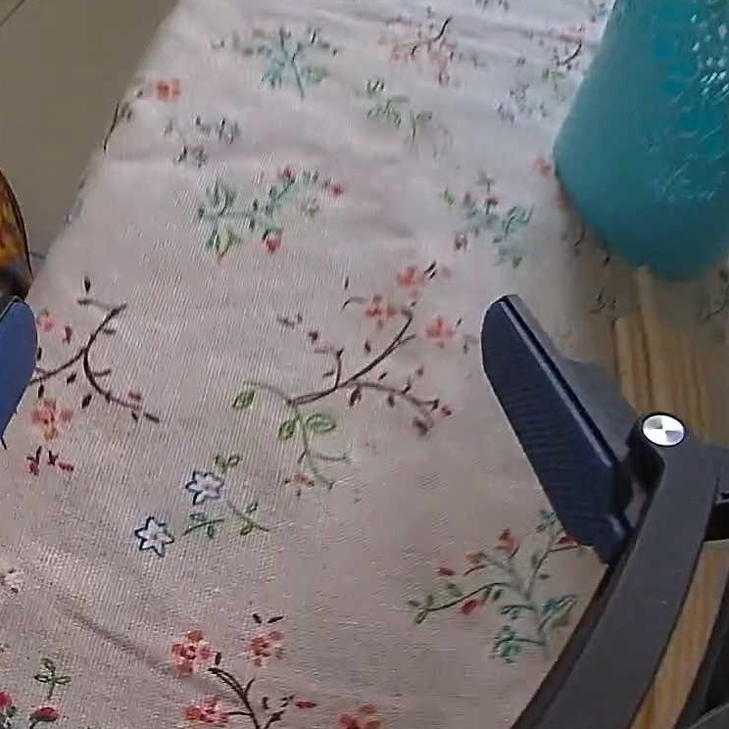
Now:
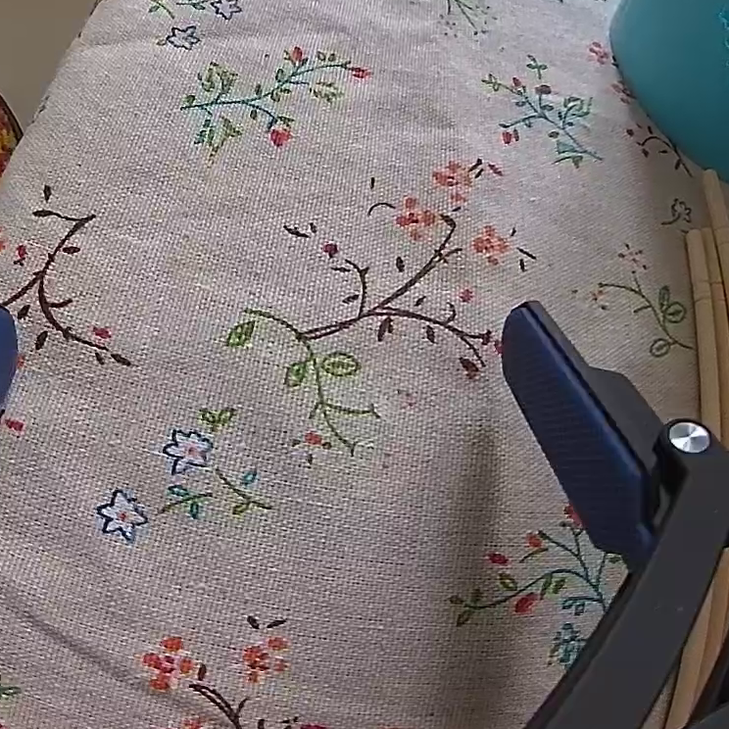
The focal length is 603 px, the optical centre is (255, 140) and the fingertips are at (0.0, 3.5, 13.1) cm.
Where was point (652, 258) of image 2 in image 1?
[579, 340]
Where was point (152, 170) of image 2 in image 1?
[170, 269]
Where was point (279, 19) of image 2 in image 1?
[272, 141]
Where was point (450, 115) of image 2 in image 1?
[410, 226]
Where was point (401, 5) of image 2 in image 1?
[373, 129]
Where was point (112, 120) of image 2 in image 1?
[137, 227]
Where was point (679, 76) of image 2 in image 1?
[609, 187]
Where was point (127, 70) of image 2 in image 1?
[148, 184]
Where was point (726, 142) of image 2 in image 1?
[652, 240]
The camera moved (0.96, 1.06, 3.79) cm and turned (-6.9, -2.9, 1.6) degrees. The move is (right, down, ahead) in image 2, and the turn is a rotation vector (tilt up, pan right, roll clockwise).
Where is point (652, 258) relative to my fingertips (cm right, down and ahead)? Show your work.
Match in image 1: (579, 340)
Lens distortion: too large to triangulate
Depth ≈ 14.1 cm
Right of the camera ≈ 11.2 cm
Down from the camera ≈ 3.3 cm
Offset = (right, down, depth) − fingertips = (11.2, 3.3, 14.1) − (0.0, 3.5, 13.1) = (11.2, -0.2, 1.0) cm
Would the fingertips close on that exact spot? no
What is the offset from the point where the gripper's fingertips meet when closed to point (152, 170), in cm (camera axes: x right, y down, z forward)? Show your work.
Match in image 1: (170, 269)
Lens distortion: small
Corrected for the turn = (170, 269) rotated by (6.9, 2.9, -1.6) degrees = (205, 196)
Parallax in x = 205 − 152 = 53 px
Pixels from centre = 205 − 255 = -50 px
Depth = (focal length × move right − pixels from centre × move ahead) ÷ parallax = (603 × 0.96 − (-50) × 3.79) ÷ 53 = (578.88 − (-189.5)) ÷ 53 = 768.38 ÷ 53 = 14.5 cm
Right of the camera = (x − centre x) × depth ÷ focal length = (152 − 255) × 14.5 ÷ 603 = -2.5 cm
Down from the camera = (y − centre y) × depth ÷ focal length = (170 − 140) × 14.5 ÷ 603 = 0.7 cm
Offset = (right, down, depth) − fingertips = (-2.5, 0.7, 14.5) − (0.0, 3.5, 13.1) = (-2.5, -2.8, 1.4) cm
Would the fingertips close on that exact spot? no
